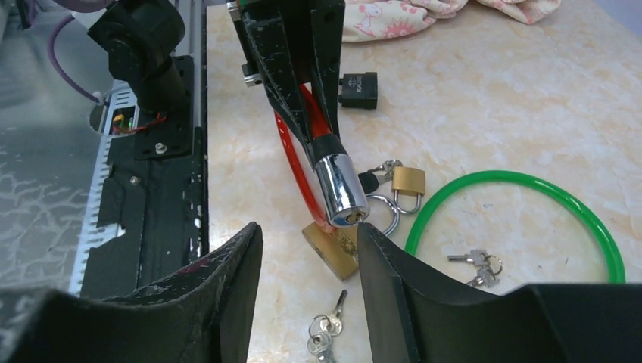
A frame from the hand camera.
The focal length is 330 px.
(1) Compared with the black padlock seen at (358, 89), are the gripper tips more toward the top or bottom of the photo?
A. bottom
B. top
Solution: A
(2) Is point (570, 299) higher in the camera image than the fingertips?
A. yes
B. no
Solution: B
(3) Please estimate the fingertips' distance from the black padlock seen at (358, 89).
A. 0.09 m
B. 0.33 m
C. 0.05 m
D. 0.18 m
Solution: B
